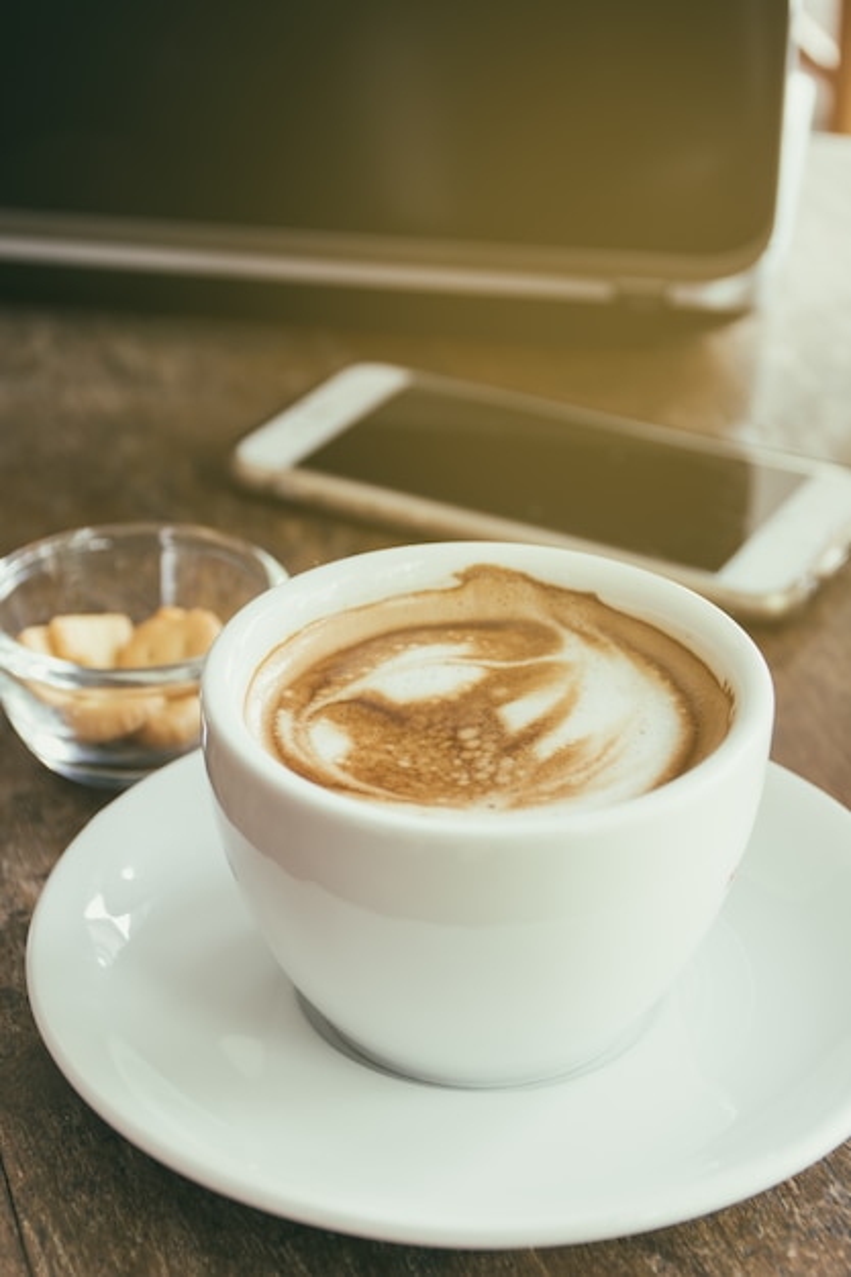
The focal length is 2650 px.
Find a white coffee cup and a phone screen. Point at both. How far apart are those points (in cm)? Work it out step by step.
White coffee cup: pixel (484, 882), depth ≈ 41.7 cm
Phone screen: pixel (560, 476), depth ≈ 67.1 cm
Difference across the image ≈ 8.3 cm
Depth difference = 67.1 - 41.7 = 25.4 cm
Total distance = sqrt(difference across the image^2 + depth difference^2) = sqrt(8.3^2 + 25.4^2) = 26.7 cm
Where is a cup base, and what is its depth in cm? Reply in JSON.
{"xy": [472, 1084], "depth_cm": 44.5}
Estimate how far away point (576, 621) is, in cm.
48.7
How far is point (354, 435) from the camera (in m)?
0.69
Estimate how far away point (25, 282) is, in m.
0.85
